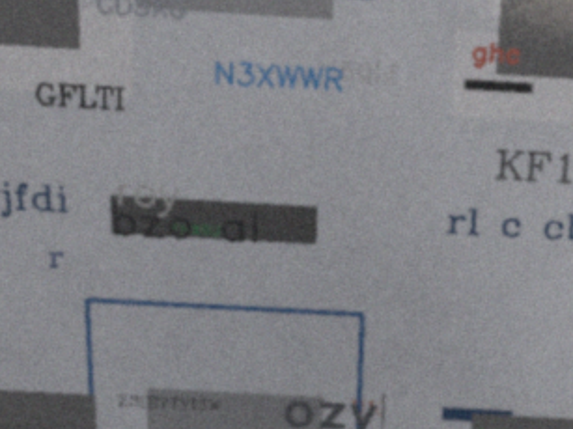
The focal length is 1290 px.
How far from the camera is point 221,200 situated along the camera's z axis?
125mm

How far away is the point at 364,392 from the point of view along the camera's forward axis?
12.9cm

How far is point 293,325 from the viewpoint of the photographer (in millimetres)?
128

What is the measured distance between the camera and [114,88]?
0.402 feet

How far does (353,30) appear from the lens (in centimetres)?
11.8

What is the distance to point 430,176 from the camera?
0.398 ft

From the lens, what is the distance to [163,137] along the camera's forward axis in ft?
0.405
